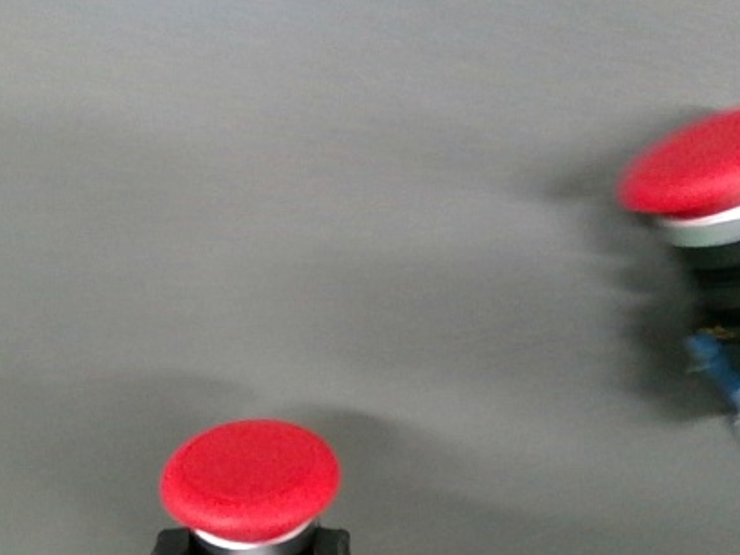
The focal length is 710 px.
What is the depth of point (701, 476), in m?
0.195
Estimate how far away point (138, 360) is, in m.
0.209
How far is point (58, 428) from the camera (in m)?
0.221
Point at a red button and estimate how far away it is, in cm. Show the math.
Pixel: (247, 481)
Endpoints: (162, 481), (338, 481)
Apparent size = 338 - 162 = 176 px
Real size ≈ 3.7 cm
Distance = focal length · real size / apparent size = 710 · 3.7 / 176 = 14.9 cm
